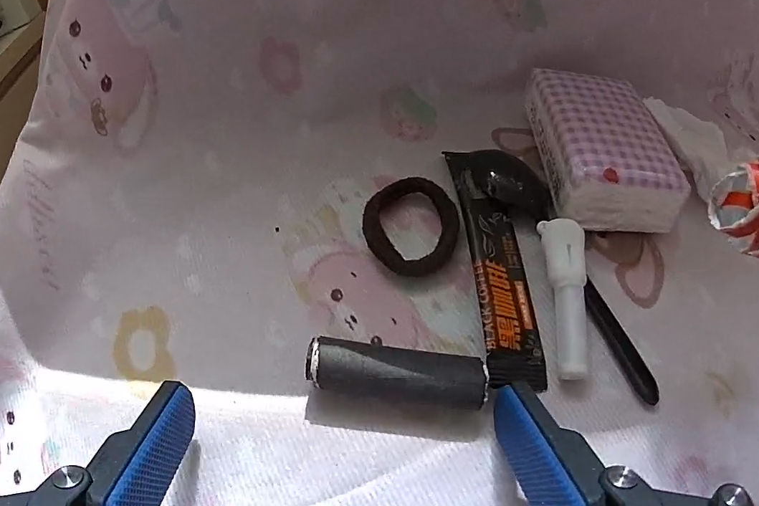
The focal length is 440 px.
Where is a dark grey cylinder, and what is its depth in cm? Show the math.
Location: (362, 370)
Endpoints: (306, 362), (487, 386)
Apparent span = sqrt((487 - 306)**2 + (386 - 362)**2) = 183 px
True span ~ 5.2 cm
Distance = focal length * true span / apparent span = 440 * 5.2 / 183 = 12.5 cm
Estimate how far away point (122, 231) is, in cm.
16.4
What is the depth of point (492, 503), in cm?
10.5
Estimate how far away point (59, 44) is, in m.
0.142
